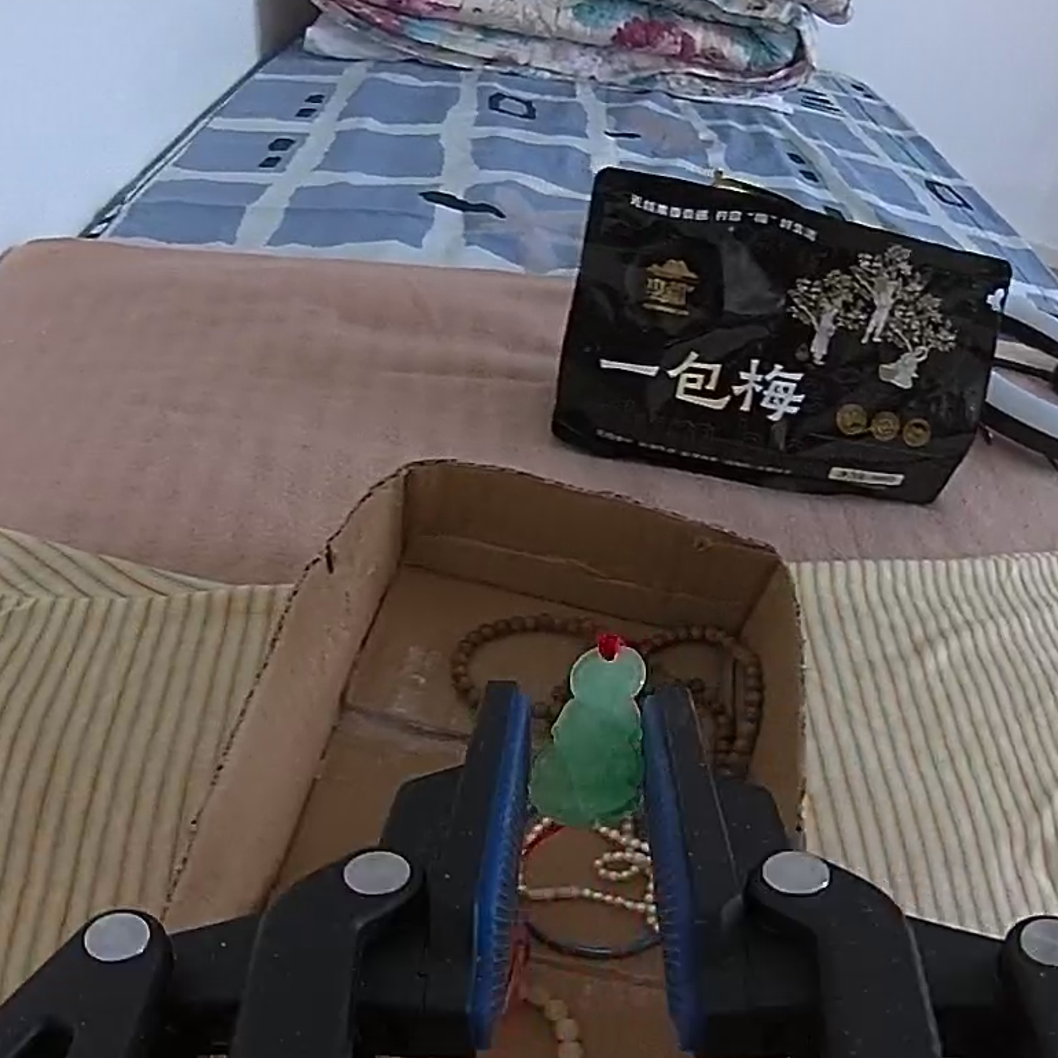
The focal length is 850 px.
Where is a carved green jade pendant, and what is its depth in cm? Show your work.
Location: (594, 746)
Opposite edges: (584, 827), (591, 647)
Apparent size = √((591 − 584)² + (827 − 647)²) = 180 px
Real size ≈ 2.7 cm
Distance from the camera = focal length × real size / apparent size = 850 × 2.7 / 180 = 12.8 cm
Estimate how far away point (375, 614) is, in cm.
34.5
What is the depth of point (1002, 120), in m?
1.550
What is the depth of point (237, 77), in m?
0.906
